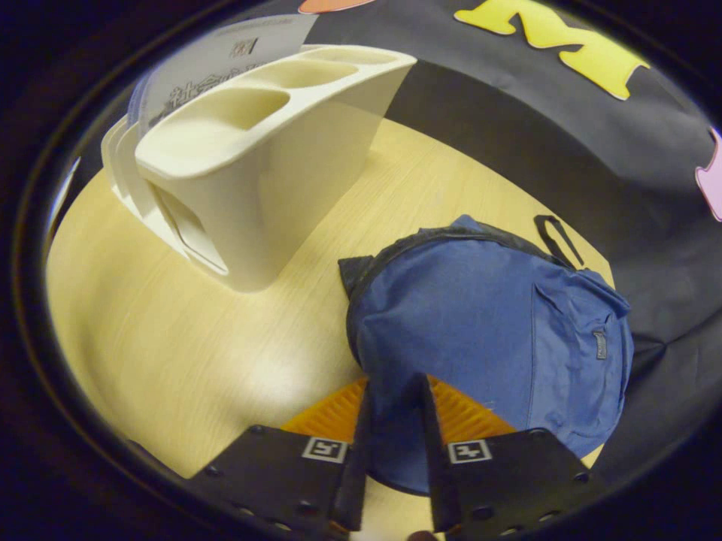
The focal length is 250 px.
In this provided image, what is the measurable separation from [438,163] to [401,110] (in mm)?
214

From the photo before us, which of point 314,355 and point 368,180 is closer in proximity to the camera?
point 314,355

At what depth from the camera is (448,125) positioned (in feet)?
1.496

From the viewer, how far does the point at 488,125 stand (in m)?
0.402

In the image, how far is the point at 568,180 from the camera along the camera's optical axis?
1.261ft

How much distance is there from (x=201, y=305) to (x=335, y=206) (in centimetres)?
21.4

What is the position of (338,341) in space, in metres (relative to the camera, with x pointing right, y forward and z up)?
(-0.023, 0.225, -0.075)

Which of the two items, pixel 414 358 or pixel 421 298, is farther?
pixel 421 298

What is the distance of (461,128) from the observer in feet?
1.462

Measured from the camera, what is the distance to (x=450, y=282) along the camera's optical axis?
216 mm

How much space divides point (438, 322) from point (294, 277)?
0.152 m

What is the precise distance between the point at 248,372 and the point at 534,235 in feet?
1.650

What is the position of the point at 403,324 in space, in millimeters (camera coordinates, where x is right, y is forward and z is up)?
(35, 201, -51)

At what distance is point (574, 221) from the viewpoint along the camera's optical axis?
45.5cm

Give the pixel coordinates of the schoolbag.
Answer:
(491, 330)

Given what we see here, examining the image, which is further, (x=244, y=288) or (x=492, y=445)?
(x=244, y=288)

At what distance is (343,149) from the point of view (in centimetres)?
21.9

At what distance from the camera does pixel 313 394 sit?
0.192 meters
